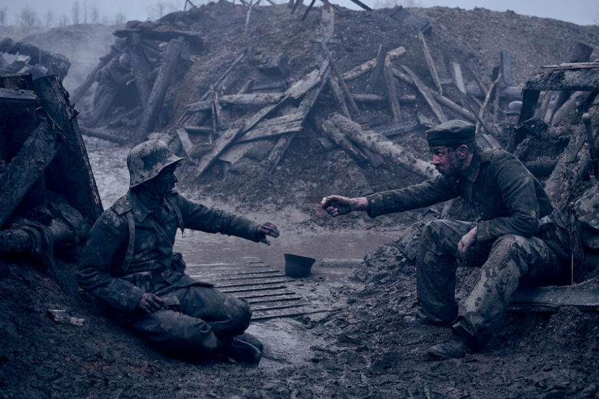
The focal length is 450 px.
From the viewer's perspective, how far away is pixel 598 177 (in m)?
4.58

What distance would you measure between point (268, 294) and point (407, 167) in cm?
512

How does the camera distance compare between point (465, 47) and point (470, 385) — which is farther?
point (465, 47)

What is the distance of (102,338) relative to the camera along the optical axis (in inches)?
127

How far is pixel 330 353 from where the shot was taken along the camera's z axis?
3962 millimetres

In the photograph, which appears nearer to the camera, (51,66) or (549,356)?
(549,356)

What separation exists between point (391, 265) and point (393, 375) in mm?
2592

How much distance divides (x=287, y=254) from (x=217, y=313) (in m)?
2.44

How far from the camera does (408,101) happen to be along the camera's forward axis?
12.3 metres

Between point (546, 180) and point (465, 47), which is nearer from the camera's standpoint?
point (546, 180)

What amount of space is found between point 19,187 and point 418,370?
353cm

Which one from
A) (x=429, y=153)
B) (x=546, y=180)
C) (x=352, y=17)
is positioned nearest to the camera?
(x=546, y=180)

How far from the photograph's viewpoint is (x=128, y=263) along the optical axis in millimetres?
3463

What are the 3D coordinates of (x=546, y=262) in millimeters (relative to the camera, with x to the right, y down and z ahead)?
(1926, 490, 3532)

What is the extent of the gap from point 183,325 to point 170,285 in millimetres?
465

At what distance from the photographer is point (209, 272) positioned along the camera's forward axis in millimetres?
6179

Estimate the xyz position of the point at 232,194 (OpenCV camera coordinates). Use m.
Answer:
(-1.52, -0.10, 10.25)

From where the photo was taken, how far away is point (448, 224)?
3.93 meters

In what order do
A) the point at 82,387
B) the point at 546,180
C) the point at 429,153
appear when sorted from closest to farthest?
the point at 82,387 < the point at 546,180 < the point at 429,153

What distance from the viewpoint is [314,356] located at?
391cm

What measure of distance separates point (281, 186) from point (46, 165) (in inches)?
254

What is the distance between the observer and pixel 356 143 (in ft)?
35.0

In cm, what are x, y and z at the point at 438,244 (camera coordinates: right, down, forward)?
(119, 39, 389)
